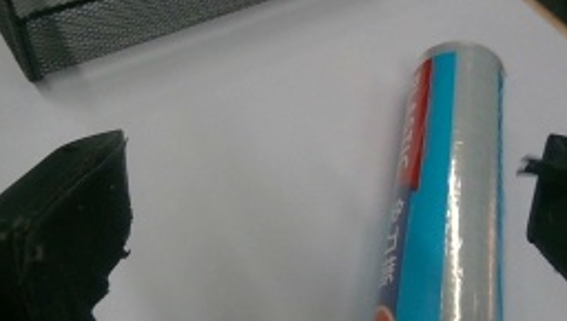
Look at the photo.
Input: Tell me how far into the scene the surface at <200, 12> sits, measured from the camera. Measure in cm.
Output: 33.7 centimetres
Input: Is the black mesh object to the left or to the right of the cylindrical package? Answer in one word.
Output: Left
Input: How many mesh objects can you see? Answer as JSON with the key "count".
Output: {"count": 1}
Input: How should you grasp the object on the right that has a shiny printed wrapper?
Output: Close your fingers gently around its sides so you don't crush it or tear the wrapper.
